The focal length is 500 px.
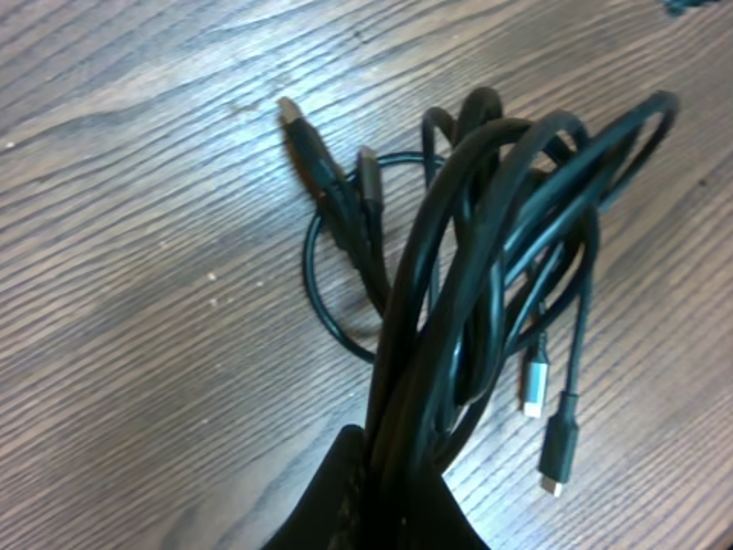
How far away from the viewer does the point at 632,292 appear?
250 millimetres

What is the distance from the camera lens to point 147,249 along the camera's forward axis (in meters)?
0.204

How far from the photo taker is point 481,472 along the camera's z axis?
242 mm

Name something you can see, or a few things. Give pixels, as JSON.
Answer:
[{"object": "cables", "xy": [507, 246]}]

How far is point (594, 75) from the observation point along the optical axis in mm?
236

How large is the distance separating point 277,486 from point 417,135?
0.169 meters

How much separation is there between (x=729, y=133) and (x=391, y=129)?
18.5 cm

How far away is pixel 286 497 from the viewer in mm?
224

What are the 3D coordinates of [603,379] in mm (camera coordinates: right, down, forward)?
(123, 54, 251)

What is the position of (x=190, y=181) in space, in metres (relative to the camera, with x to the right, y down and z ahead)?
(-0.072, -0.038, 0.205)

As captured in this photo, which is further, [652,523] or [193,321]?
[652,523]

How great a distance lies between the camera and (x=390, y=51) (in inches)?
8.51

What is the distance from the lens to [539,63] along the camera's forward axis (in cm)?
23.0

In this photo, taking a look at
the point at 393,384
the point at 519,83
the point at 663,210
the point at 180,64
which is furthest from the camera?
the point at 663,210

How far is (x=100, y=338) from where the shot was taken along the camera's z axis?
0.668ft

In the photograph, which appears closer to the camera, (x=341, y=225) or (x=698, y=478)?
(x=341, y=225)

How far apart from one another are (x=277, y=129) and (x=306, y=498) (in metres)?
0.172

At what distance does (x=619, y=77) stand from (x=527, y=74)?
50 mm
